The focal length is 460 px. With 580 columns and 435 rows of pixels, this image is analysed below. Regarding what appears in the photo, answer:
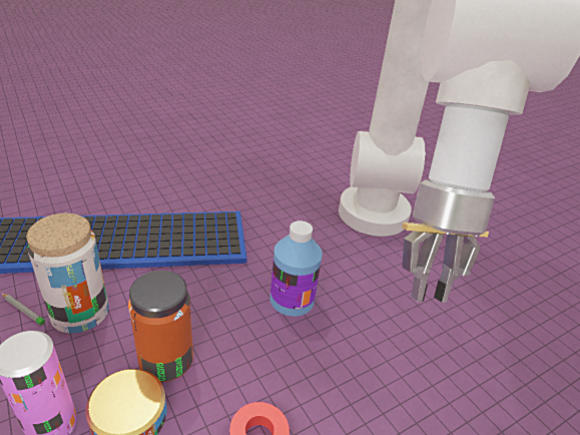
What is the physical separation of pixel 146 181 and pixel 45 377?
0.54 meters

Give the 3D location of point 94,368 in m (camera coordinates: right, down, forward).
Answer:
(-0.246, 0.189, 0.563)

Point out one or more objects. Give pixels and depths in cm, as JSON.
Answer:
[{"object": "jar", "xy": [161, 324], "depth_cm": 49.2}, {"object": "keyboard", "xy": [118, 242], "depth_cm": 73.3}, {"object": "can", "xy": [126, 410], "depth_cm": 48.8}]

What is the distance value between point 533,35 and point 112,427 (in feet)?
1.77

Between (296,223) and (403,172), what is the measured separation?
24.9cm

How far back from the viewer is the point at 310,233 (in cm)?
60.4

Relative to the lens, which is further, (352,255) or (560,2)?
(352,255)

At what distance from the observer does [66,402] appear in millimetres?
471

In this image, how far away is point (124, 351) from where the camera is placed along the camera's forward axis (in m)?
0.59

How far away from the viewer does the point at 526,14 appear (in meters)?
0.38

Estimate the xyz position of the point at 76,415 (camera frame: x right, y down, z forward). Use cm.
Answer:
(-24.2, 22.4, 50.6)

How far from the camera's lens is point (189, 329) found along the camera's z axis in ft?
1.77

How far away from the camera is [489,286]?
75.7 centimetres

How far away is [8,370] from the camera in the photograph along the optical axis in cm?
40.3

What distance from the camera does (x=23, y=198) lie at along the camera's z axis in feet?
2.72

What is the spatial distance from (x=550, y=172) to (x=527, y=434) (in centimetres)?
71.6

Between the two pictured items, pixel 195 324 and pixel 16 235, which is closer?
pixel 195 324
